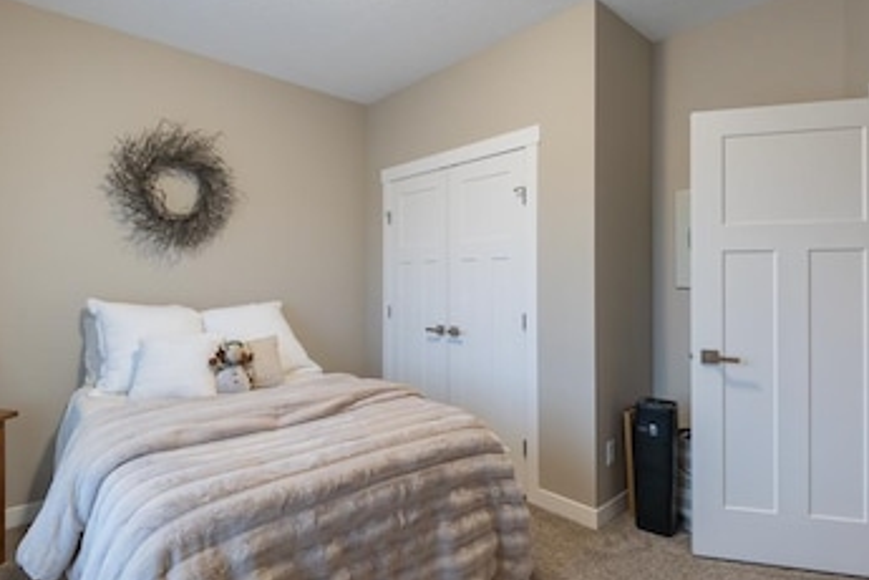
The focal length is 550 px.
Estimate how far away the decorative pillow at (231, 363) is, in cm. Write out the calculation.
Edge pixels: (231, 339), (231, 393)
True size: about 24.3 cm
Apparent size = 393 - 339 = 54 px
Depth = focal length * true size / apparent size = 550 * 24.3 / 54 = 247.5 cm
